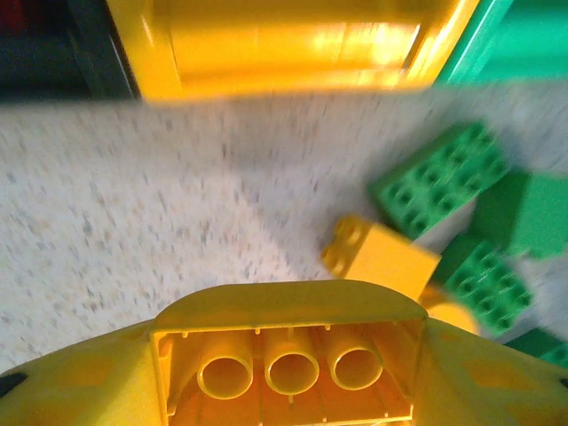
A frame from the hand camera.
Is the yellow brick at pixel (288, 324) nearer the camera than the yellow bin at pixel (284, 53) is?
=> Yes.
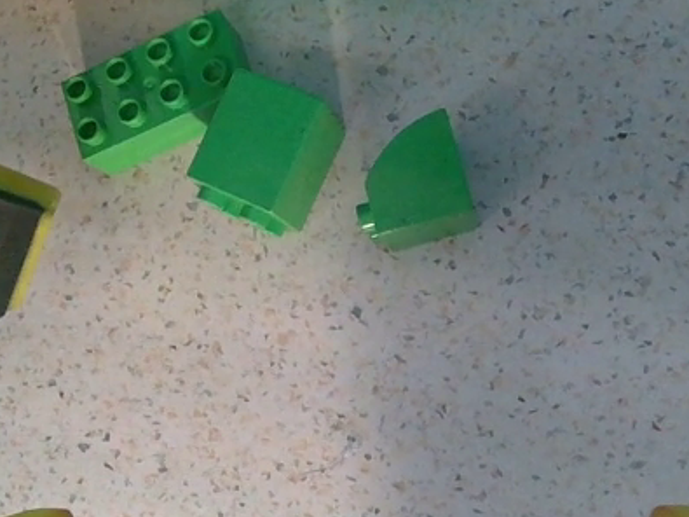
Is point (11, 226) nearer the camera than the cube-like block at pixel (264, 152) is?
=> Yes.
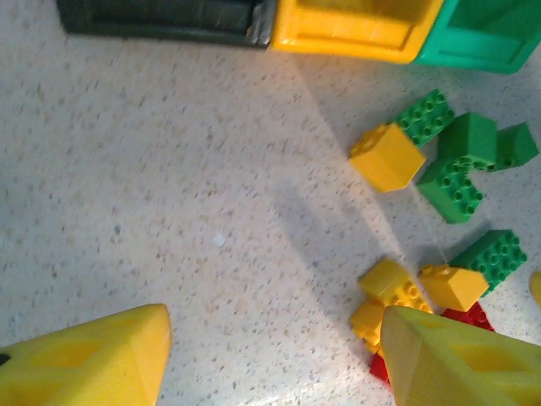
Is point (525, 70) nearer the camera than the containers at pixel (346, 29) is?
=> No.
